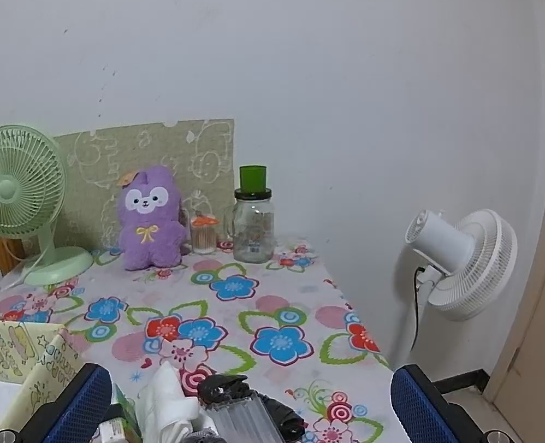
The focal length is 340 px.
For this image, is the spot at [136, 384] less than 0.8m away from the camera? yes
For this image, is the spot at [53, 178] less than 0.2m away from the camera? no
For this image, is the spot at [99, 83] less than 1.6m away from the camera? yes
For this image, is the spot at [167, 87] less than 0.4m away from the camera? no
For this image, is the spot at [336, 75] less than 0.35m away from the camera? no
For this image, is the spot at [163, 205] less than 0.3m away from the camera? no
